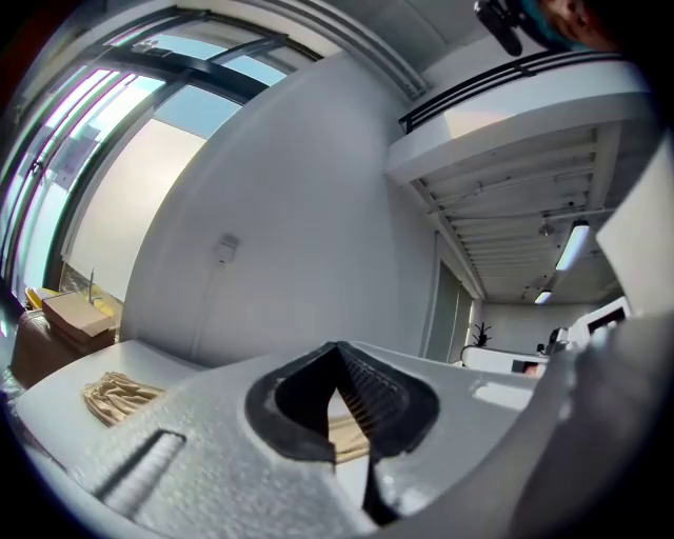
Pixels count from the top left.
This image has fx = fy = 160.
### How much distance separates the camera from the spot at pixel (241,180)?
Roughly 67.4 cm.

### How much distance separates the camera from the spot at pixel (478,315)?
Roughly 347.6 cm.

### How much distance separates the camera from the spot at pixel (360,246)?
Roughly 106.7 cm.

